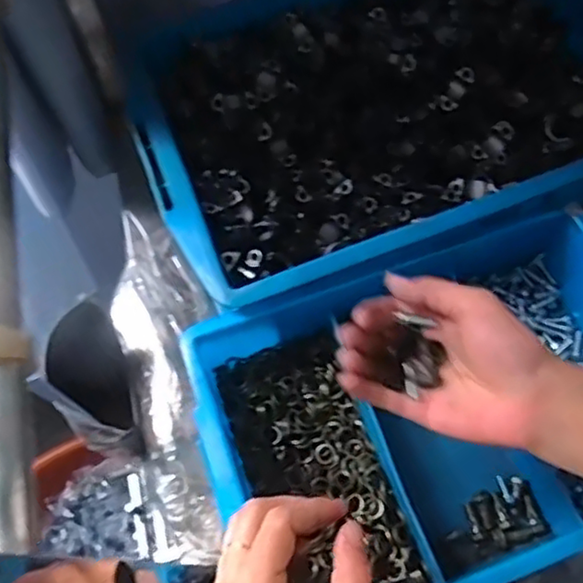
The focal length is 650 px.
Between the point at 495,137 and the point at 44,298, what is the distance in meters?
0.415

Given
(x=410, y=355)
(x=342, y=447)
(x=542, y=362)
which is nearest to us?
(x=542, y=362)

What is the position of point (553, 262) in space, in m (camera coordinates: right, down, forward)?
(0.233, -0.026, 0.566)

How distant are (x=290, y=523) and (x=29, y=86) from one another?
1.426 ft

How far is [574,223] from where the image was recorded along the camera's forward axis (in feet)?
1.701

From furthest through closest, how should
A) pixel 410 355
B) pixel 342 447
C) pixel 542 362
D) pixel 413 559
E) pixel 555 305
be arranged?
1. pixel 555 305
2. pixel 342 447
3. pixel 413 559
4. pixel 410 355
5. pixel 542 362

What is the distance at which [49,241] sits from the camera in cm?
50.5

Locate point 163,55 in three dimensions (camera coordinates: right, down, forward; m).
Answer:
(-0.109, -0.202, 0.560)

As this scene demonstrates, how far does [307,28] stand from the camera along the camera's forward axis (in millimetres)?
600

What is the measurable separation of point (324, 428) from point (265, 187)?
21.1 centimetres

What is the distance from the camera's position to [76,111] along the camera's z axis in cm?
62.1

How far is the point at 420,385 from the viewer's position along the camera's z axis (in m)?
0.396

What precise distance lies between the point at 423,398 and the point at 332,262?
0.471ft

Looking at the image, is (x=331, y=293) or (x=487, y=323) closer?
(x=487, y=323)

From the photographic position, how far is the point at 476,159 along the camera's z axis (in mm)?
591

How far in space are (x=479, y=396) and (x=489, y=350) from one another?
0.028 m

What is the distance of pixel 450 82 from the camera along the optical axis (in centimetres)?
60.9

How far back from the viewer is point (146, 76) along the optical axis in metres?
0.554

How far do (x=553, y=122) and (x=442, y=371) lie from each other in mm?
307

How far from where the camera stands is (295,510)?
35.3cm

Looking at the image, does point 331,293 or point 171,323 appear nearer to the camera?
point 331,293

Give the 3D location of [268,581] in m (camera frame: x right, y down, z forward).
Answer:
(-0.011, 0.145, 0.328)
